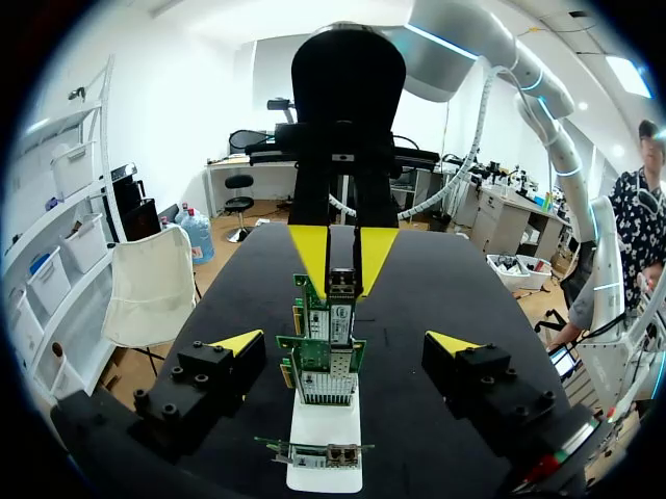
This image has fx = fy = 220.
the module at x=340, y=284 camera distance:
0.13 m
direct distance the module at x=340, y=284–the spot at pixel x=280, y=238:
0.49 m
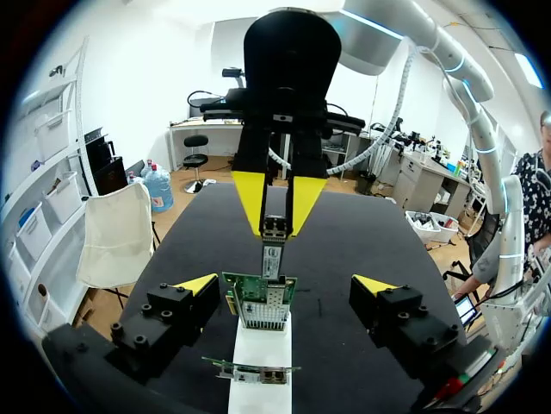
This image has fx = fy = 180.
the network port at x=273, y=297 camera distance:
0.16 m
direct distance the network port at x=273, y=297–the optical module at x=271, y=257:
0.05 m
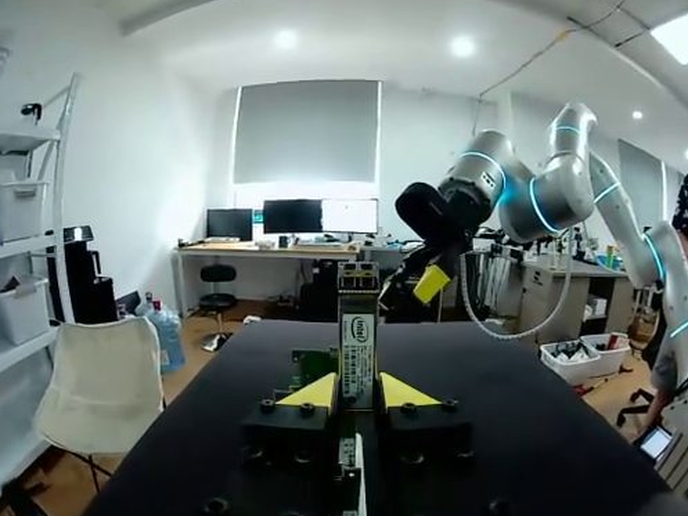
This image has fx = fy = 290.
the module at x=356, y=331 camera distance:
0.11 m
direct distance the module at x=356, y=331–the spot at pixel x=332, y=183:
2.99 m
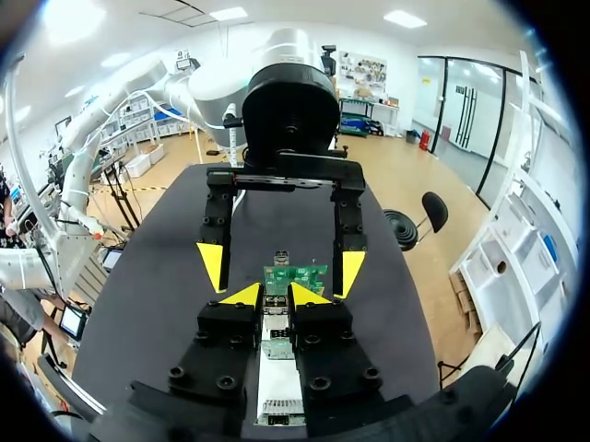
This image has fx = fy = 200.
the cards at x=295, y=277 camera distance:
0.20 m
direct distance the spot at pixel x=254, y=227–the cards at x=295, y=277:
0.26 m
